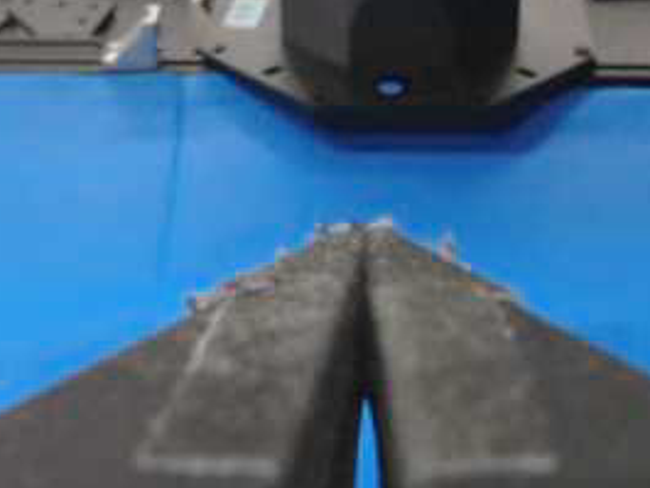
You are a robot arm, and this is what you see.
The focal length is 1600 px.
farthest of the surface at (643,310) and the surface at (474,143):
surface at (474,143)
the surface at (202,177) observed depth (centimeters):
74
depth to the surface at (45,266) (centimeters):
68
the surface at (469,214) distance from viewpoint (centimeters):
71
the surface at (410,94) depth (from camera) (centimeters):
76
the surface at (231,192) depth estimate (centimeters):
73
